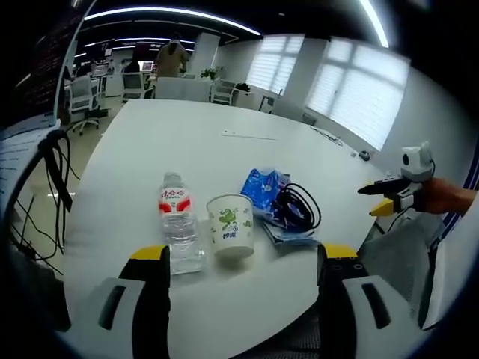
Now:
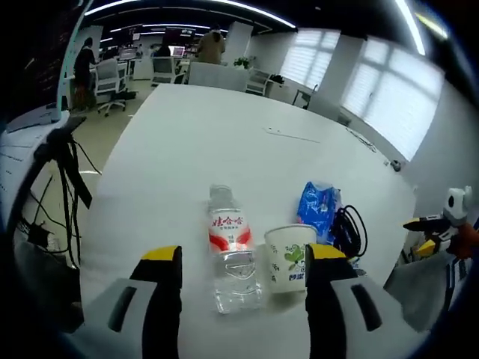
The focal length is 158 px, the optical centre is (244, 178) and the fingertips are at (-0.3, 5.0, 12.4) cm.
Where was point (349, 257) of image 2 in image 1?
[303, 231]
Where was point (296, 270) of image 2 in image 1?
[228, 229]
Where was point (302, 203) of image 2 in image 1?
[246, 186]
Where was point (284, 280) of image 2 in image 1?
[220, 240]
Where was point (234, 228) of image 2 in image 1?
[176, 197]
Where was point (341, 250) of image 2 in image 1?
[287, 222]
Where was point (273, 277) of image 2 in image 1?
[212, 239]
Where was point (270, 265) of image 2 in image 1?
[210, 229]
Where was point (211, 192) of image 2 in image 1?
[165, 178]
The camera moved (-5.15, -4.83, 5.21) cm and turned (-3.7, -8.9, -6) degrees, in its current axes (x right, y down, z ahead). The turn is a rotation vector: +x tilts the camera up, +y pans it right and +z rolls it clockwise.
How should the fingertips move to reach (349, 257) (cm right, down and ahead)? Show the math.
Same point in image 1: (303, 231)
Lens distortion: too large to triangulate
Depth: about 21.0 cm
Right of the camera: about 18.9 cm
Down from the camera: about 14.2 cm
From the fingertips = (right, down, depth) - fingertips = (18.9, 14.2, 21.0) - (-0.3, 5.0, 12.4) = (19.2, 9.2, 8.6) cm
Between the fingers? no
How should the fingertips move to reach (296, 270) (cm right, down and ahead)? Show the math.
Same point in image 1: (228, 229)
Lens distortion: too large to triangulate
Depth: about 14.4 cm
Right of the camera: about 5.6 cm
Down from the camera: about 9.9 cm
From the fingertips = (right, down, depth) - fingertips = (5.6, 9.9, 14.4) - (-0.3, 5.0, 12.4) = (5.9, 4.9, 2.0) cm
Between the fingers? no
